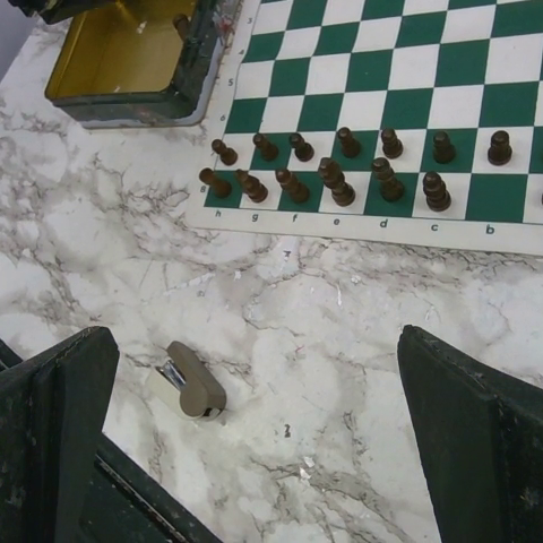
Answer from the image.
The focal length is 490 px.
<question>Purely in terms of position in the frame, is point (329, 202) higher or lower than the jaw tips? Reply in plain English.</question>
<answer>In the frame, point (329, 202) appears higher than the jaw tips.</answer>
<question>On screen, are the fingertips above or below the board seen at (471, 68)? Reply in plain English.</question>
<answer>In the photo, the fingertips are below the board seen at (471, 68).</answer>
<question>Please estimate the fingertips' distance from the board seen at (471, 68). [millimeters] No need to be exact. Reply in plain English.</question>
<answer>The fingertips are 329 millimeters from the board.</answer>
